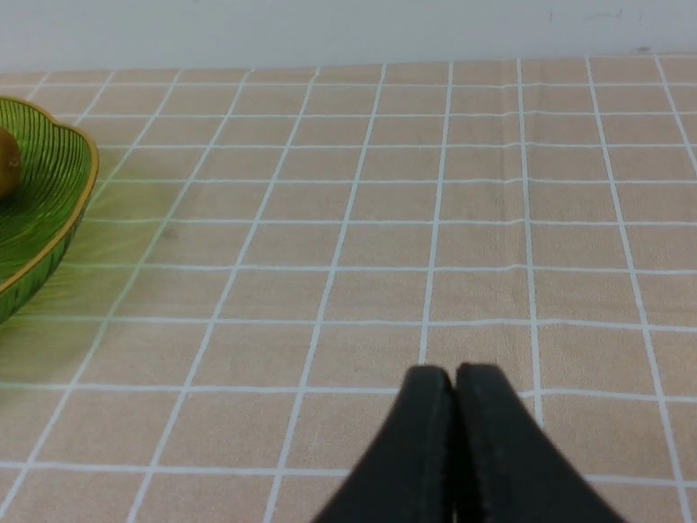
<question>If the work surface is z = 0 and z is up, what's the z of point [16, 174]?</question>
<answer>18 mm</answer>
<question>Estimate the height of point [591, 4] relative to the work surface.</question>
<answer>37 mm</answer>
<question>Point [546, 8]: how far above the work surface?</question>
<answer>35 mm</answer>
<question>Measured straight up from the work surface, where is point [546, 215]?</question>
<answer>0 mm</answer>
